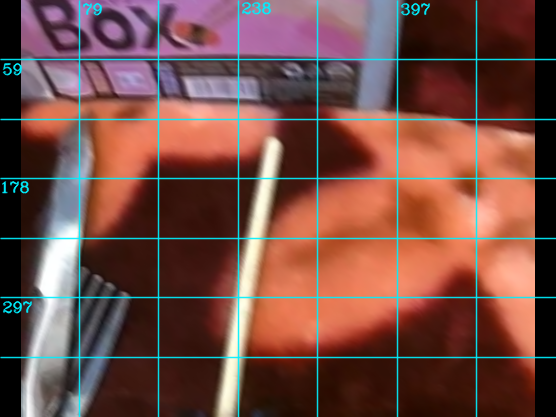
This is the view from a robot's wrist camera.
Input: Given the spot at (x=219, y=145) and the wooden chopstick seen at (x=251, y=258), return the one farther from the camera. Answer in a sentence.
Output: Ranking the spot at (x=219, y=145) and the wooden chopstick seen at (x=251, y=258) by depth, the farther comes out as the spot at (x=219, y=145).
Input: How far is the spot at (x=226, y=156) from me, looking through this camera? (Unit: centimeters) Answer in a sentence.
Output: The estimated depth of the spot at (x=226, y=156) from the camera is 15.8 cm.
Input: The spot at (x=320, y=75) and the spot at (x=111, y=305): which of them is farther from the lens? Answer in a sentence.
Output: Of the spot at (x=320, y=75) and the spot at (x=111, y=305), the one sitting further away is the spot at (x=320, y=75).
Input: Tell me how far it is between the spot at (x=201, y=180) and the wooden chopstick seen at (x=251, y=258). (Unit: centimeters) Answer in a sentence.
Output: From the spot at (x=201, y=180) to the wooden chopstick seen at (x=251, y=258) it is 3.4 cm.
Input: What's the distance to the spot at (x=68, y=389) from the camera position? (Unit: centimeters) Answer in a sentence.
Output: From where the picture was taken, the spot at (x=68, y=389) is about 11.9 cm away.
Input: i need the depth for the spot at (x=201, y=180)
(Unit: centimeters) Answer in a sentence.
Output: The camera is separated from the spot at (x=201, y=180) by 15.4 cm.
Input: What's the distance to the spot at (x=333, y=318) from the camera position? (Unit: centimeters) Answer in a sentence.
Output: The depth of the spot at (x=333, y=318) is 12.7 cm.
